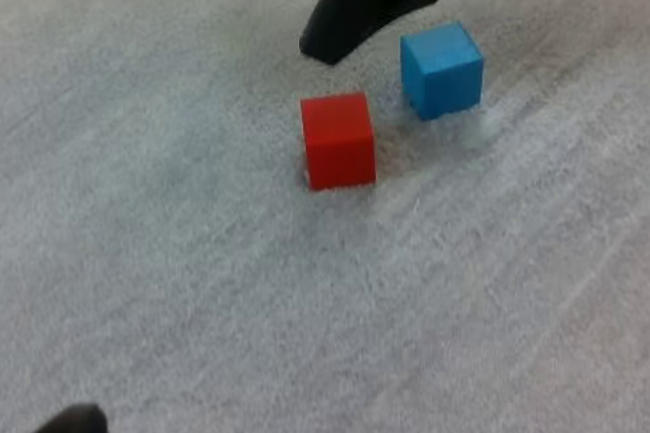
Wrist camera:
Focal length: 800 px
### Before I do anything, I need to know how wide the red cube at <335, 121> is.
roughly 0.033 m

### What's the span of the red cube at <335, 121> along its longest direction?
roughly 0.047 m

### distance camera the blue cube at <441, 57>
roughly 0.432 m

